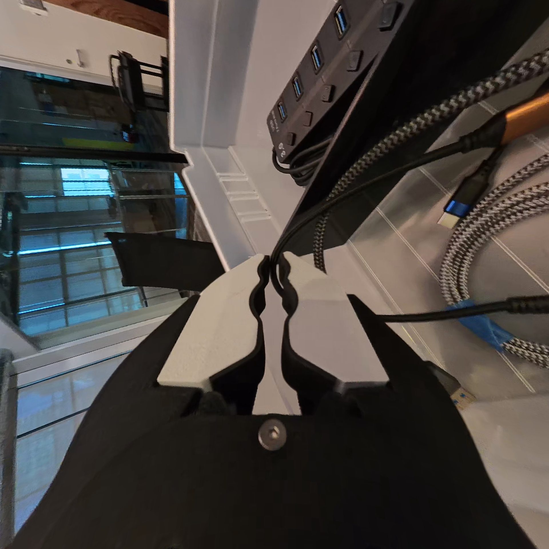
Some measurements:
The actual distance between the black multi-port USB hub at (320, 77) and point (17, 286) is close to 245.8 in.
The z-distance from the camera to the black multi-port USB hub at (320, 77) is 6.0 in.
The distance between the camera and point (160, 453) comes out to 1.8 in.
Point (74, 9) sits 56.1 in from the camera.
Point (306, 396) appears at a camera distance of 2.9 in.
By my estimate, point (383, 76) is 3.0 in from the camera.
